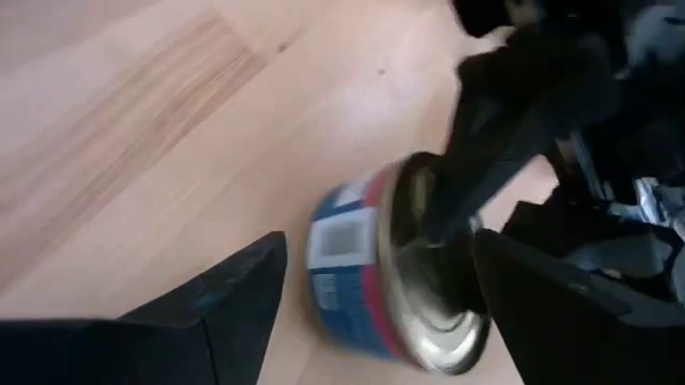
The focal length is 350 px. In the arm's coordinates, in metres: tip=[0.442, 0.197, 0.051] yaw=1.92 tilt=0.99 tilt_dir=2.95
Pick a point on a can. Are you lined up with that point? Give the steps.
Can: at (359, 262)
Where the gripper would land if lowered vertically: (294, 276)
Error right in the image ≈ 0.009 m
Error up in the image ≈ 0.002 m
Image right, in the arm's axes = (cos(yaw), sin(yaw)) = (cos(1.92), sin(1.92)) = (-0.342, 0.940)
Image up, in the arm's axes = (-sin(yaw), cos(yaw)) = (-0.940, -0.342)
Move = error right · image right + error up · image up = 0.009 · (-0.342, 0.940) + 0.002 · (-0.940, -0.342) = (-0.005, 0.008) m
Goal = tip + move = (0.442, 0.197) + (-0.005, 0.008) = (0.437, 0.205) m
Length of the move = √((-0.005)² + 0.008²) = 0.009 m
Lined up (within 0.02 m)? 0.009 < 0.02, so yes
